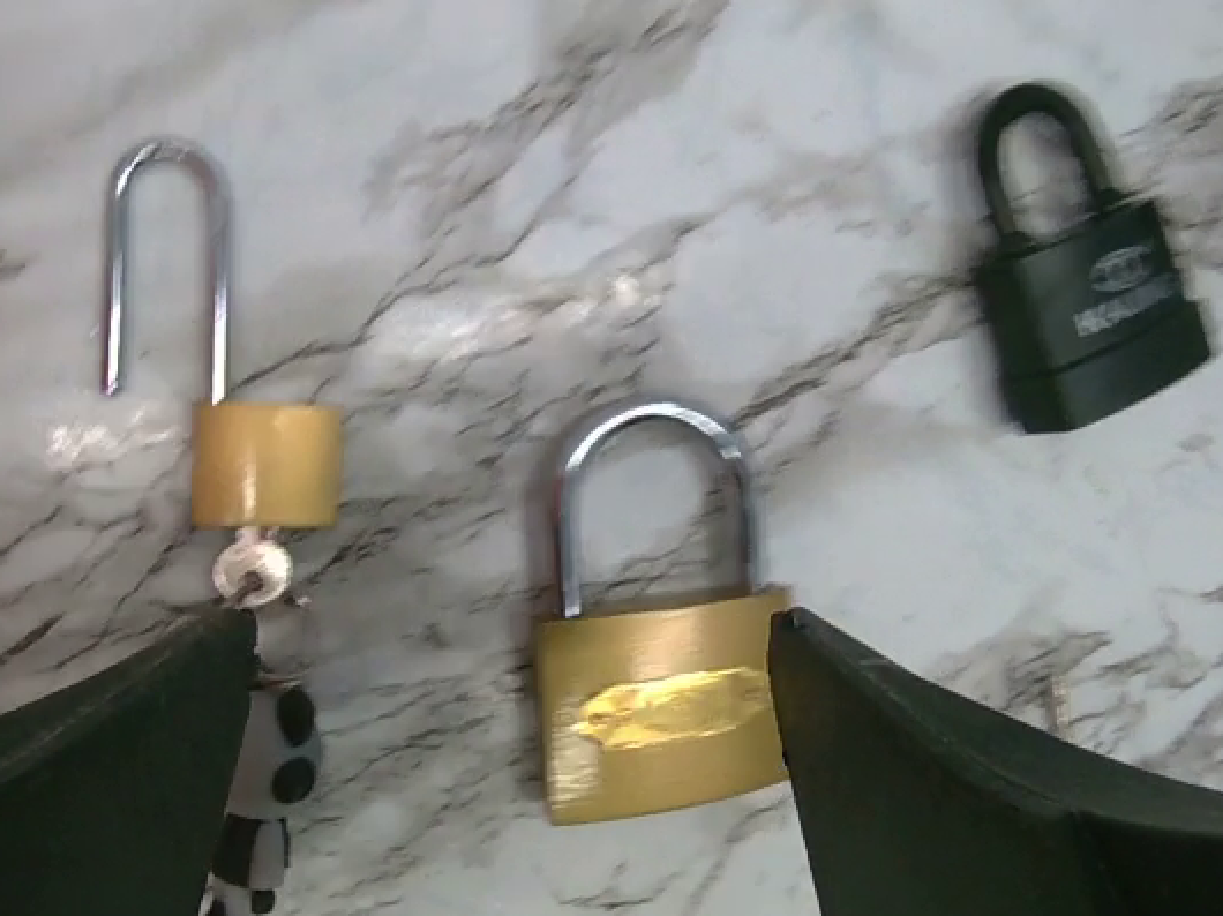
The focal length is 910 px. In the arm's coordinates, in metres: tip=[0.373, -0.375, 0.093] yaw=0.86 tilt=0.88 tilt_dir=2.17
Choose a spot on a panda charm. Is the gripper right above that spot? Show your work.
Panda charm: pixel (278, 767)
Spot straight below the gripper: (436, 587)
Offset right in the image ≈ -0.037 m
Offset up in the image ≈ -0.036 m
Image right, in the arm's axes = (cos(yaw), sin(yaw)) = (cos(0.86), sin(0.86)) = (0.652, 0.758)
Image up, in the arm's axes = (-sin(yaw), cos(yaw)) = (-0.758, 0.652)
Move = offset right × image right + offset up × image up = -0.037 × (0.652, 0.758) + (-0.036) × (-0.758, 0.652) = (0.003, -0.052) m
Goal = tip + move = (0.373, -0.375) + (0.003, -0.052) = (0.376, -0.427) m
Distance to move = √(0.003² + (-0.052)²) = 0.052 m
Lined up (within 0.02 m)? 0.052 ≥ 0.02, so no
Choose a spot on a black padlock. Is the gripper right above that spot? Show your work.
Black padlock: pixel (1092, 317)
Spot straight below the gripper: (436, 587)
Offset right in the image ≈ 0.168 m
Offset up in the image ≈ 0.067 m
Image right, in the arm's axes = (cos(yaw), sin(yaw)) = (cos(0.86), sin(0.86)) = (0.652, 0.758)
Image up, in the arm's axes = (-sin(yaw), cos(yaw)) = (-0.758, 0.652)
Move = offset right × image right + offset up × image up = 0.168 × (0.652, 0.758) + 0.067 × (-0.758, 0.652) = (0.059, 0.171) m
Goal = tip + move = (0.373, -0.375) + (0.059, 0.171) = (0.432, -0.204) m
Distance to move = √(0.059² + 0.171²) = 0.181 m
Lined up (within 0.02 m)? 0.181 ≥ 0.02, so no
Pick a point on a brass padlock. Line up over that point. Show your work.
Brass padlock: pixel (651, 691)
Spot straight below the gripper: (436, 587)
Offset right in the image ≈ 0.049 m
Offset up in the image ≈ -0.025 m
Image right, in the arm's axes = (cos(yaw), sin(yaw)) = (cos(0.86), sin(0.86)) = (0.652, 0.758)
Image up, in the arm's axes = (-sin(yaw), cos(yaw)) = (-0.758, 0.652)
Move = offset right × image right + offset up × image up = 0.049 × (0.652, 0.758) + (-0.025) × (-0.758, 0.652) = (0.051, 0.021) m
Goal = tip + move = (0.373, -0.375) + (0.051, 0.021) = (0.424, -0.354) m
Distance to move = √(0.051² + 0.021²) = 0.055 m
Lined up already (within 0.02 m)? 0.055 ≥ 0.02, so no
